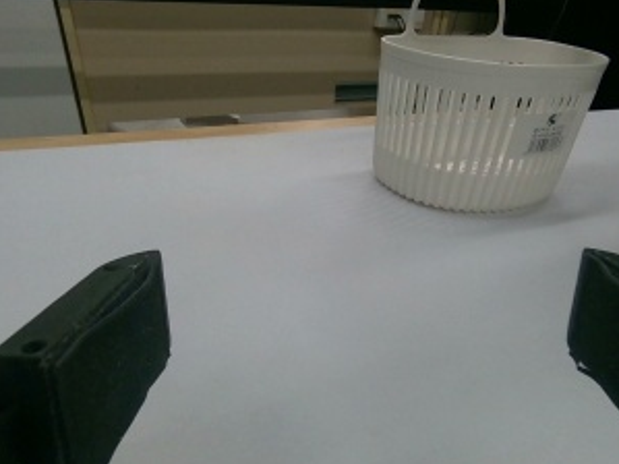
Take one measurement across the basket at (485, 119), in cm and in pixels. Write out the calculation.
Real size ≈ 14.4 cm
Opposite edges: (379, 64), (572, 145)
Size in pixels = sqrt((572 - 379)^2 + (145 - 64)^2) = 209 px
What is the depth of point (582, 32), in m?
1.208
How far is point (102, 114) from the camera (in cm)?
131.7
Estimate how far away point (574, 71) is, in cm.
26.7
